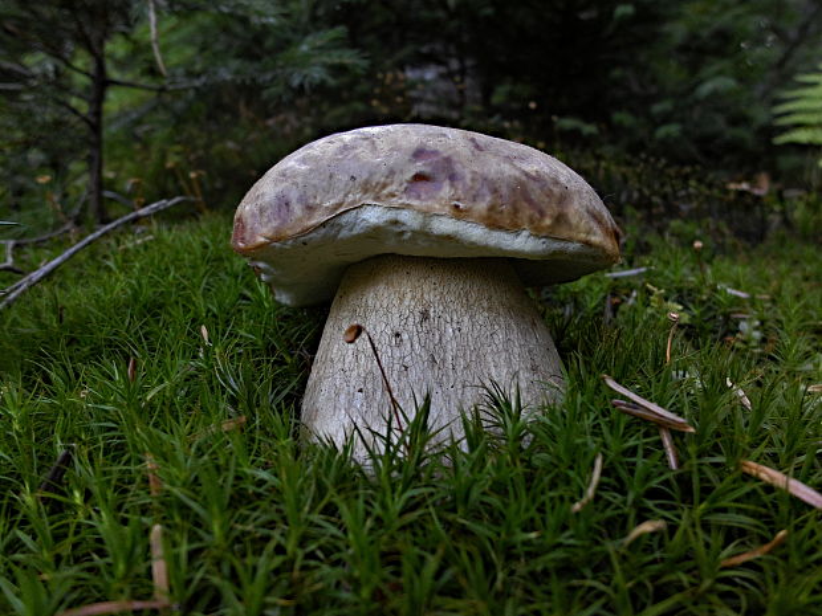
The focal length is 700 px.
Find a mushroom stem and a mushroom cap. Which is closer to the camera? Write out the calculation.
Mushroom stem: at (427, 345), depth ≈ 22.6 cm
Mushroom cap: at (418, 209), depth ≈ 18.8 cm
Depths: 18.8 < 22.6
Answer: mushroom cap
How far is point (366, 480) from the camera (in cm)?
18.3
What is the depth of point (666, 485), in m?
0.187
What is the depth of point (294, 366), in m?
0.266
